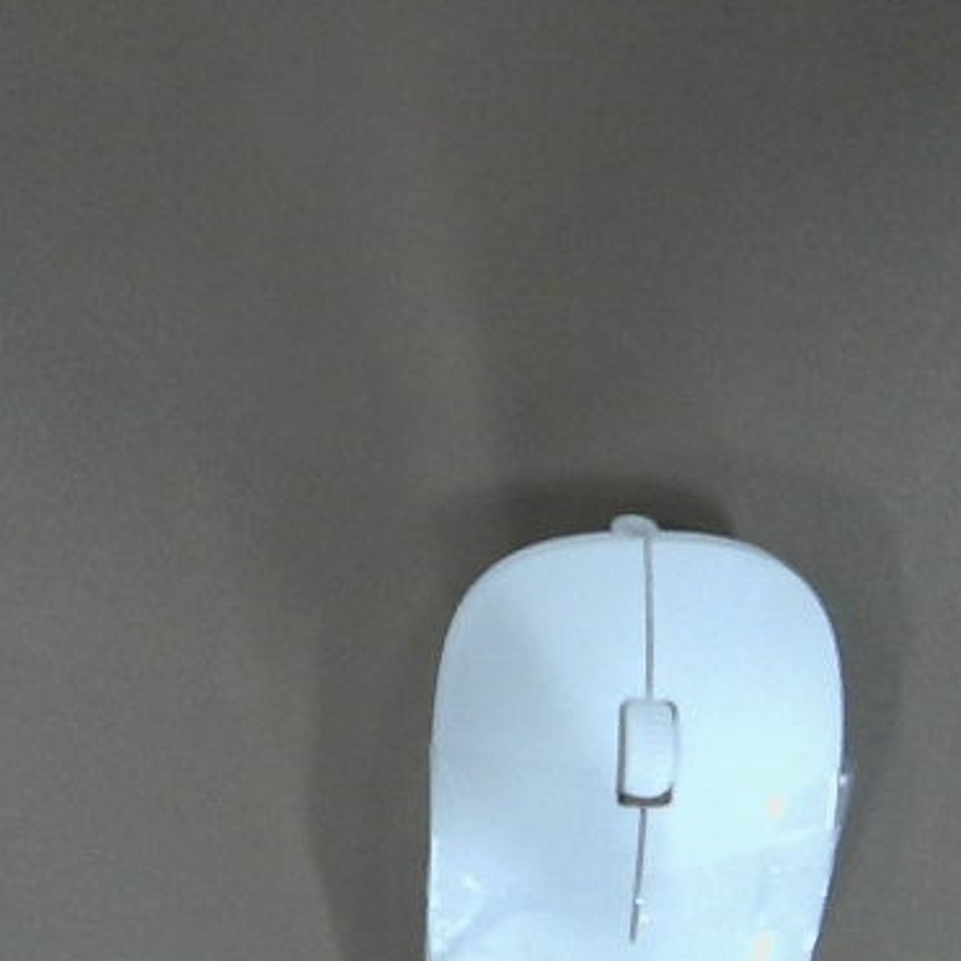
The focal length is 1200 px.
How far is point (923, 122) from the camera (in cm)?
14.6
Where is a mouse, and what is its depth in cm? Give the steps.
Location: (636, 781)
Endpoints: (431, 813), (841, 824)
Size in pixels = √((841 - 431)² + (824 - 813)²) = 410 px
Real size ≈ 5.8 cm
Depth = focal length × real size / size in pixels = 1200 × 5.8 / 410 = 17.0 cm
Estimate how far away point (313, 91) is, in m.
0.140
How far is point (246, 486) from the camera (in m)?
0.163
